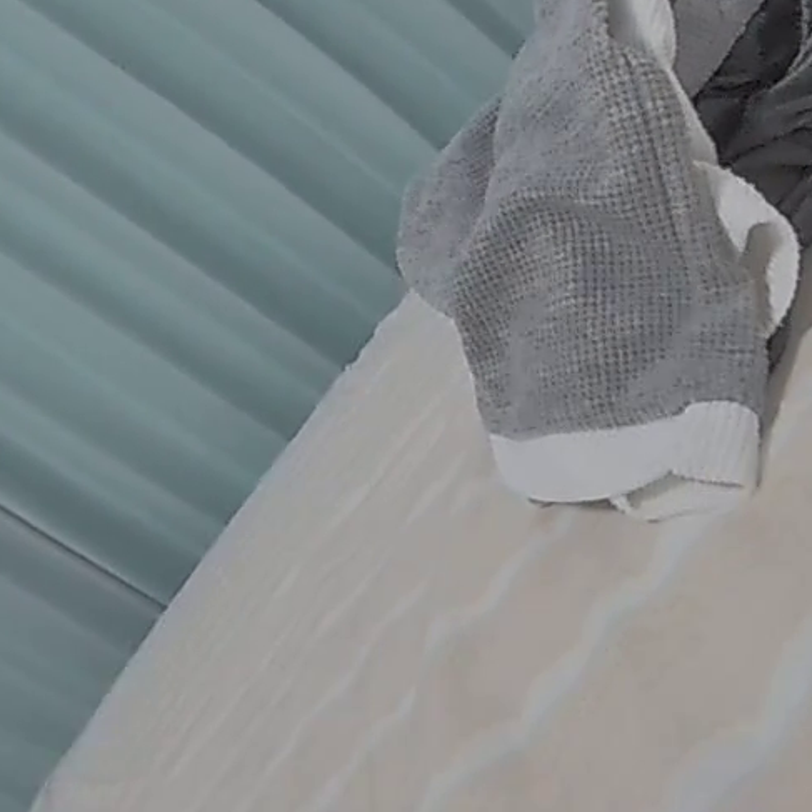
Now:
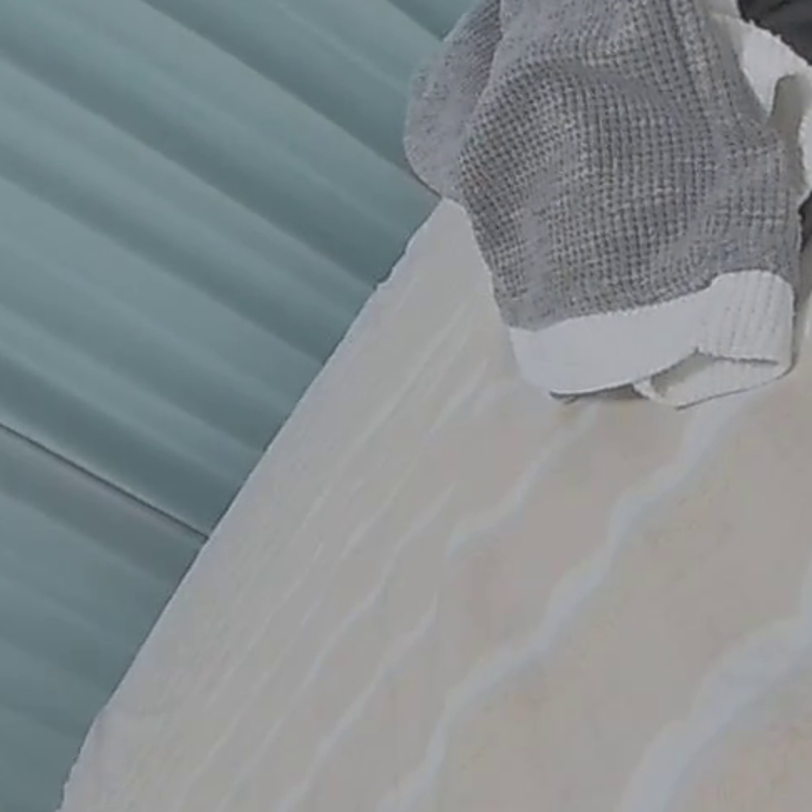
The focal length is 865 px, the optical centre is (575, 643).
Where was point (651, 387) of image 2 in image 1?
[626, 502]
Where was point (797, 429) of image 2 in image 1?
[760, 549]
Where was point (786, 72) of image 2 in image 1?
[758, 220]
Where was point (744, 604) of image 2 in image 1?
[711, 707]
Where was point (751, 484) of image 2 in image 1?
[717, 598]
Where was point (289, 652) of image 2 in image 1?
[263, 731]
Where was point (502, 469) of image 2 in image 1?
[481, 567]
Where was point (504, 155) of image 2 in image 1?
[496, 279]
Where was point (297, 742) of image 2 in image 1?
out of view
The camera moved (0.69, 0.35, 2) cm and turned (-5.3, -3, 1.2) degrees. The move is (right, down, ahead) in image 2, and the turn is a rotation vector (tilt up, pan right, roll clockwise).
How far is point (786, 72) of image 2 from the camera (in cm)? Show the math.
In image 1: (758, 220)
Lens distortion: too large to triangulate
Depth ≈ 19.1 cm
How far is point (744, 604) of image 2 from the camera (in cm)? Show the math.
In image 1: (711, 707)
Lens distortion: small
With the camera's turn undone = (711, 707) rotated by (5.3, 3, -1.2) degrees = (758, 624)
Shift in y = 624 - 604 = 20 px
Pixels from centre = 624 - 643 = -19 px
Depth = (focal length × move down - pixels from centre × move ahead) / shift = (865 × 0.35 - (-19) × 2) / 20 = (302.75 - (-38)) / 20 = 340.75 / 20 = 17.0 cm
